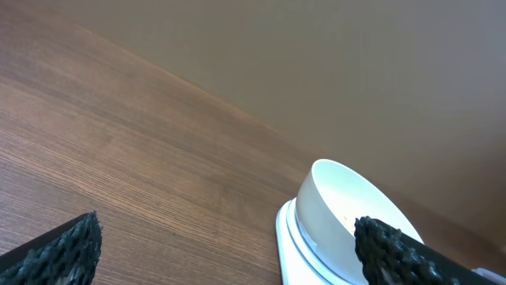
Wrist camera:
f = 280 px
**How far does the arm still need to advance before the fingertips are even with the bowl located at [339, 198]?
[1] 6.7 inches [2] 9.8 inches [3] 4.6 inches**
2

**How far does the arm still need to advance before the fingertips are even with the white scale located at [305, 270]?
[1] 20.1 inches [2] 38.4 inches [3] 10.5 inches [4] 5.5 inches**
4

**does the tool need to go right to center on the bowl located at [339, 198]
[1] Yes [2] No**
1

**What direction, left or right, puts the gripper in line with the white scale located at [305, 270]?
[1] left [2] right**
2

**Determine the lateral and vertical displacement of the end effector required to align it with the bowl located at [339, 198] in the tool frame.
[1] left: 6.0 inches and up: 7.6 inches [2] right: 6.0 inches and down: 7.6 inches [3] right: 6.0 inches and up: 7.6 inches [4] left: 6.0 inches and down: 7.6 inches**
2

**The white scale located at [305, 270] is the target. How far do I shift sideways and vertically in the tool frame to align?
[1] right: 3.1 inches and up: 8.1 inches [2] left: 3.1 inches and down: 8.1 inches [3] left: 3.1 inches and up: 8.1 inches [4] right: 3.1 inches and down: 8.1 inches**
4

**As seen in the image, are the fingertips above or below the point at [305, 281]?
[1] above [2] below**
1

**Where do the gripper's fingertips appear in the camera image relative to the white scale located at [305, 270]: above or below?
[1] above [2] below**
1

